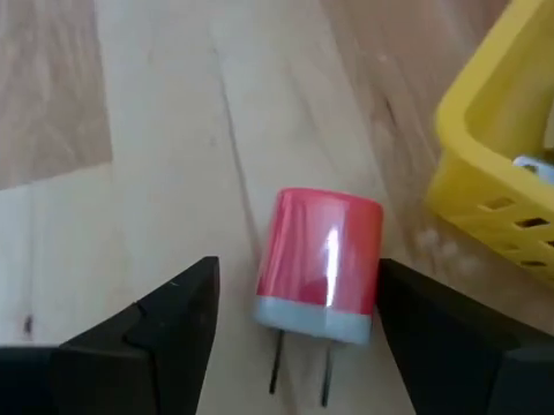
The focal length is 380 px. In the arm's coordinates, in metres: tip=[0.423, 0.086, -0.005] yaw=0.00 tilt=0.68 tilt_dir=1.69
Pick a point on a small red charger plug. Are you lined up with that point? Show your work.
Small red charger plug: at (320, 265)
Spot straight below the gripper: (299, 274)
Error right in the image ≈ 0.005 m
Error up in the image ≈ 0.000 m
Image right, in the arm's axes = (cos(yaw), sin(yaw)) = (cos(0.00), sin(0.00)) = (1.000, 0.000)
Image up, in the arm's axes = (-sin(yaw), cos(yaw)) = (0.000, 1.000)
Move = error right · image right + error up · image up = 0.005 · (1.000, 0.000) + 0.000 · (0.000, 1.000) = (0.005, 0.000) m
Goal = tip + move = (0.423, 0.086) + (0.005, 0.000) = (0.428, 0.086) m
Distance to move = √(0.005² + 0.000²) = 0.005 m
Lined up (within 0.02 m)? 0.005 < 0.02, so yes
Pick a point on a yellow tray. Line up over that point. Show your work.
Yellow tray: at (517, 173)
Spot straight below the gripper: (299, 274)
Error right in the image ≈ 0.037 m
Error up in the image ≈ 0.010 m
Image right, in the arm's axes = (cos(yaw), sin(yaw)) = (cos(0.00), sin(0.00)) = (1.000, 0.000)
Image up, in the arm's axes = (-sin(yaw), cos(yaw)) = (0.000, 1.000)
Move = error right · image right + error up · image up = 0.037 · (1.000, 0.000) + 0.010 · (0.000, 1.000) = (0.037, 0.010) m
Goal = tip + move = (0.423, 0.086) + (0.037, 0.010) = (0.460, 0.096) m
Distance to move = √(0.037² + 0.010²) = 0.038 m
Lined up already (within 0.02 m)? 0.038 ≥ 0.02, so no
